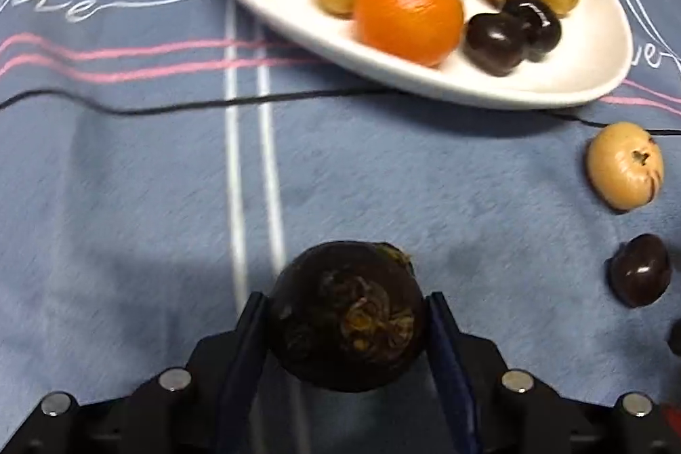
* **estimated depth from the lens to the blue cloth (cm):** 13
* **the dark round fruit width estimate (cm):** 4
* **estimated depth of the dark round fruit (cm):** 10
